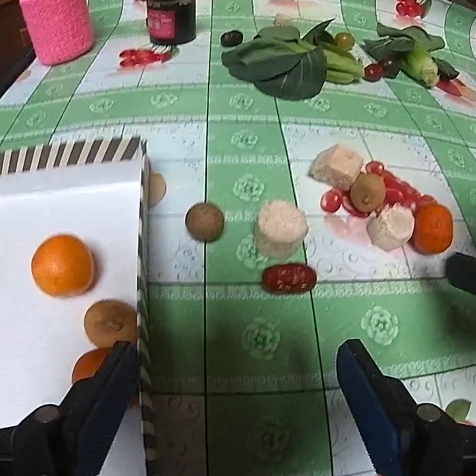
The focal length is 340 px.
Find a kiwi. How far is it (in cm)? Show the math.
Position in the image: (204, 222)
Endpoints: (203, 203), (206, 243)
Apparent span = √((206 − 203)² + (243 − 203)²) = 40 px
True span ≈ 2.2 cm
Distance from the camera = focal length × true span ÷ apparent span = 340 × 2.2 ÷ 40 = 18.7 cm
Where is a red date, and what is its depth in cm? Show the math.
Position in the image: (289, 278)
Endpoints: (261, 280), (316, 277)
Apparent span = √((316 − 261)² + (280 − 277)²) = 55 px
True span ≈ 2.9 cm
Distance from the camera = focal length × true span ÷ apparent span = 340 × 2.9 ÷ 55 = 17.9 cm
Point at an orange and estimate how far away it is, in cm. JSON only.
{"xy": [433, 228], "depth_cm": 17.9}
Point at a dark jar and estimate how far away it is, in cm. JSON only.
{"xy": [171, 17], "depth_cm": 30.2}
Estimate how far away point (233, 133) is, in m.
0.248
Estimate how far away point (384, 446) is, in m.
0.071
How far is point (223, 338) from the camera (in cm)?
16.8
